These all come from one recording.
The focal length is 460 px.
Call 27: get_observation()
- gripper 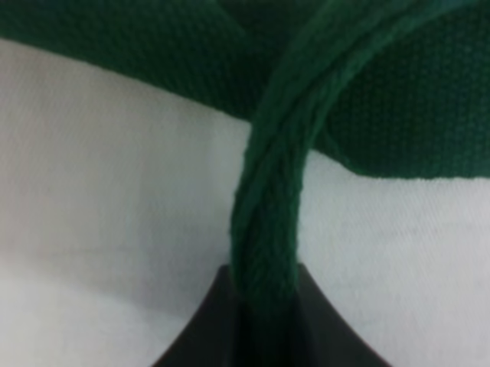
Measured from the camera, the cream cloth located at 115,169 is 5 in away.
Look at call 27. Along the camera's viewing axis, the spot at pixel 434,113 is 4 in out.
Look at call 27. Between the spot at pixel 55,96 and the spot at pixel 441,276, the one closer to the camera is the spot at pixel 55,96.
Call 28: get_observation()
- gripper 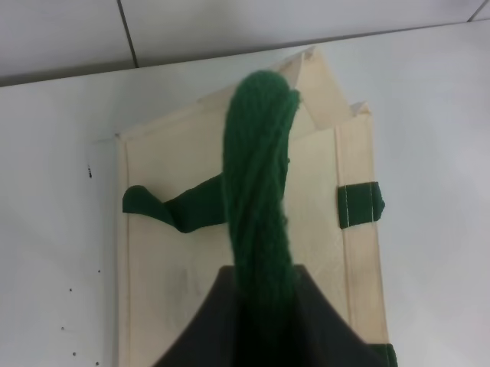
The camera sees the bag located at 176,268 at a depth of 17 in.
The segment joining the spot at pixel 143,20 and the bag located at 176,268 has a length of 10 in.
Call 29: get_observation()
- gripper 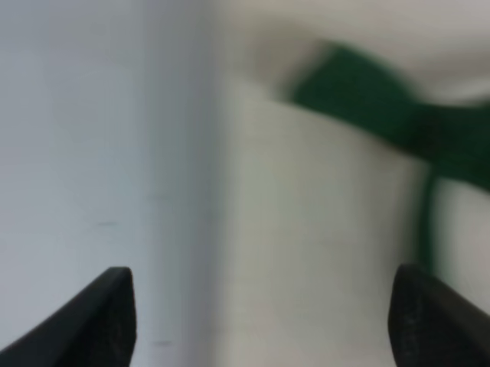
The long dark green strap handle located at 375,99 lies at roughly 10 in from the camera.
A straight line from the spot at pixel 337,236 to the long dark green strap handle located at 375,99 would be 3 in long.
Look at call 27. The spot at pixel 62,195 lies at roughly 5 in from the camera.
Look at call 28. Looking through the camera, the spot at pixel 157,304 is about 17 in away.
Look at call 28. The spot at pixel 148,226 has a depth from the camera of 18 in.
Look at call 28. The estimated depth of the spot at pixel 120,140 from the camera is 19 in.
